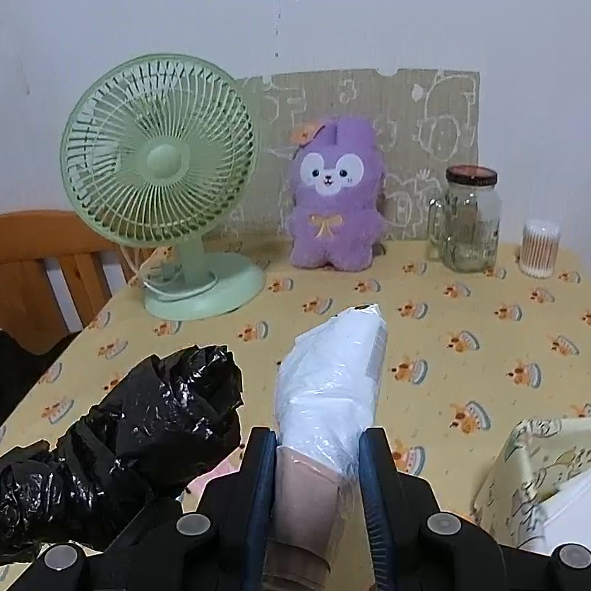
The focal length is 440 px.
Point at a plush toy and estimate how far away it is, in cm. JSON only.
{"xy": [337, 223], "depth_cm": 58.5}
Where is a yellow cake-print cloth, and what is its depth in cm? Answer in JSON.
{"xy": [481, 354], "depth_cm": 43.5}
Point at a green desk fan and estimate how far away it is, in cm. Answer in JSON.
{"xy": [160, 144], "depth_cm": 38.6}
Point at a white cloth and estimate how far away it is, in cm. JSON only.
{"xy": [587, 513], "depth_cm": 19.3}
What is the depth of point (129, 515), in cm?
10.8
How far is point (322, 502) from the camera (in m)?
0.109
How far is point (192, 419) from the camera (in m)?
0.110
